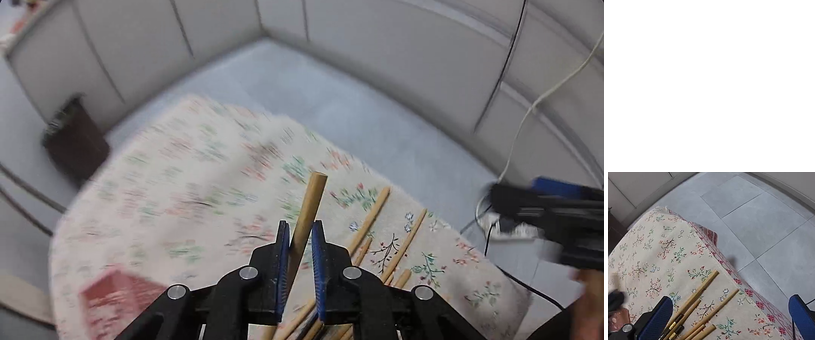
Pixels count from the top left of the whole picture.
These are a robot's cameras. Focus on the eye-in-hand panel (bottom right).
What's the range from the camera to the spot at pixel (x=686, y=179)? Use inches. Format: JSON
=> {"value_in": 44.4}
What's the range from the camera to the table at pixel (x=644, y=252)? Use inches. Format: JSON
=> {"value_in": 15.0}
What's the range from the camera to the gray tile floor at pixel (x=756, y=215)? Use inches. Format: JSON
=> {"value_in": 25.0}
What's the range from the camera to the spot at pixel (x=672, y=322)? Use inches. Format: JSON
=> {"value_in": 10.0}
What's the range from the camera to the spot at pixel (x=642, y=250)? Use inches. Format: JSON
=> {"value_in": 15.6}
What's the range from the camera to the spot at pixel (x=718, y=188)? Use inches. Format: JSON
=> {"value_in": 34.3}
